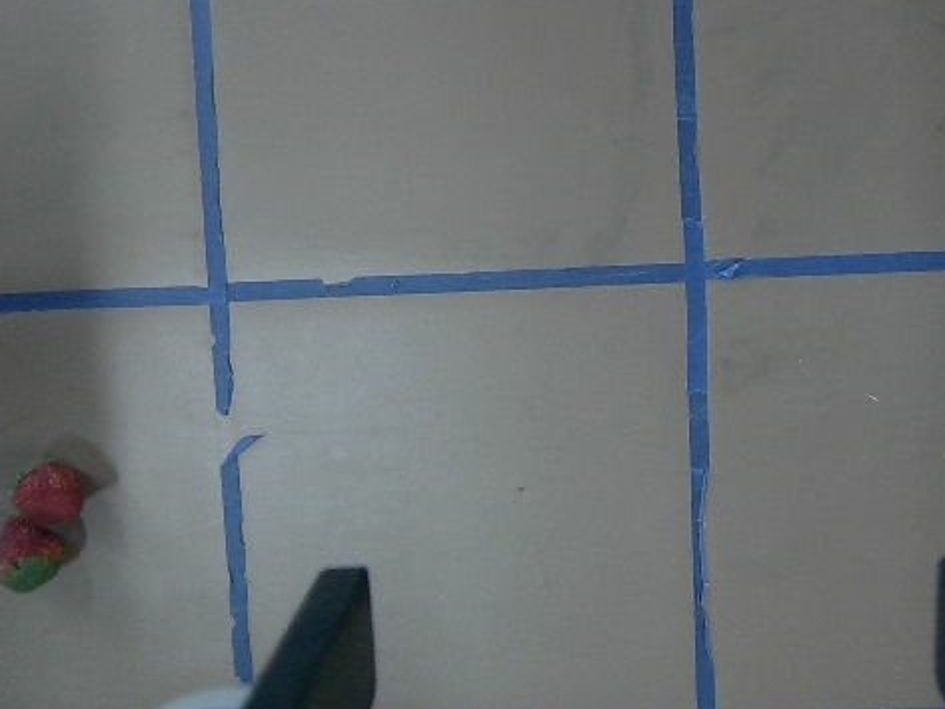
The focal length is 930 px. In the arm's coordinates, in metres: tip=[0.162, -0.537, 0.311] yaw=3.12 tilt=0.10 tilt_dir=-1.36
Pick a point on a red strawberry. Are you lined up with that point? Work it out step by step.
Red strawberry: pixel (30, 552)
Going straight down, the gripper lands at: (624, 360)
Gap right in the picture ≈ -0.300 m
Gap up in the picture ≈ -0.090 m
Picture right, in the arm's axes = (cos(yaw), sin(yaw)) = (cos(3.12), sin(3.12)) = (-1.000, 0.022)
Picture up, in the arm's axes = (-sin(yaw), cos(yaw)) = (-0.022, -1.000)
Move = gap right × picture right + gap up × picture up = -0.300 × (-1.000, 0.022) + (-0.090) × (-0.022, -1.000) = (0.302, 0.083) m
New position = tip + move = (0.162, -0.537) + (0.302, 0.083) = (0.464, -0.454) m
Length of the move = √(0.302² + 0.083²) = 0.313 m
Lined up (within 0.02 m)? 0.313 ≥ 0.02, so no
